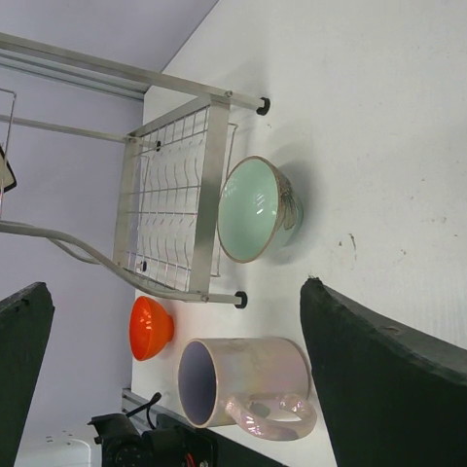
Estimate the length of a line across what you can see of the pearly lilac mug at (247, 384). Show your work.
Actual size ≈ 9.3 cm
Opposite edges: (247, 339), (247, 431)
Apparent size = 431 - 339 = 92 px
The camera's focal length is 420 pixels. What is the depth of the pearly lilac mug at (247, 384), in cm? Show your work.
Distance from the camera = focal length × actual size / apparent size = 420 × 9.3 / 92 = 42.5 cm
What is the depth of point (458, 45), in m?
0.331
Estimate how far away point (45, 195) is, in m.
0.938
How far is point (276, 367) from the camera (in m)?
0.420
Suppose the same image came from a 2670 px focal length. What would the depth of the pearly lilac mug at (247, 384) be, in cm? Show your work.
Distance from the camera = focal length × actual size / apparent size = 2670 × 9.3 / 92 = 269.9 cm
